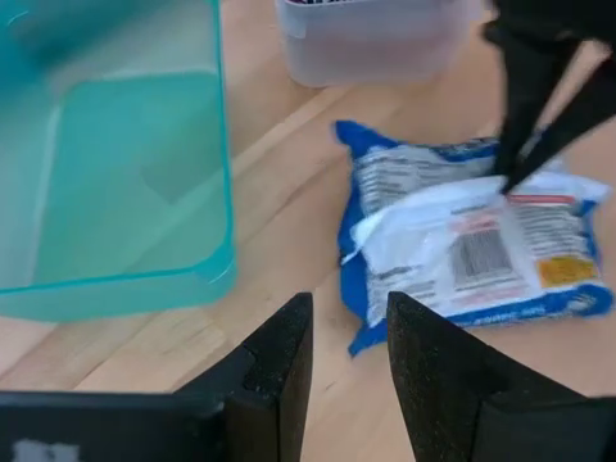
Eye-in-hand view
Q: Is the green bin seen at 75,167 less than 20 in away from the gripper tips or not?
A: Yep
